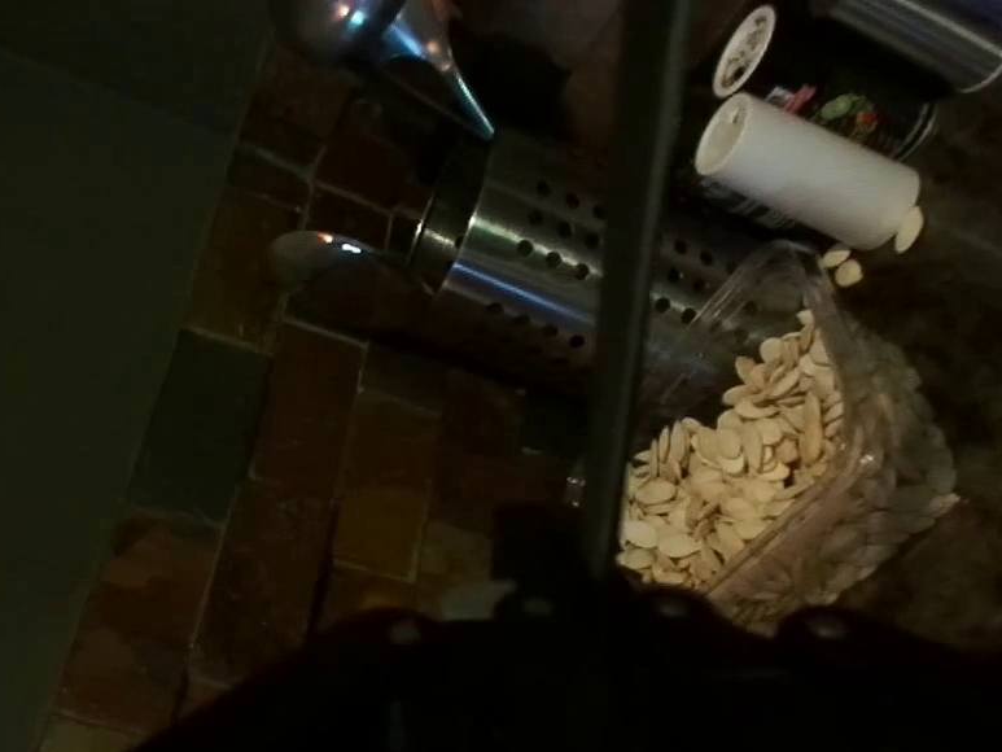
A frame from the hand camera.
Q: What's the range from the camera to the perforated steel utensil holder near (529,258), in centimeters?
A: Around 45.0 cm.
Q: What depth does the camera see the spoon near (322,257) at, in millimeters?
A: It's roughly 444 mm from the lens.
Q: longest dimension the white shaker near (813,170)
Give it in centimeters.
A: I make the white shaker near (813,170) about 9.8 cm.
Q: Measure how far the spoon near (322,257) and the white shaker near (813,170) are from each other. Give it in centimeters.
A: That's roughly 22.2 cm.
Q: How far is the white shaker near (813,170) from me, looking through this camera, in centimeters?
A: Approximately 42.1 cm.
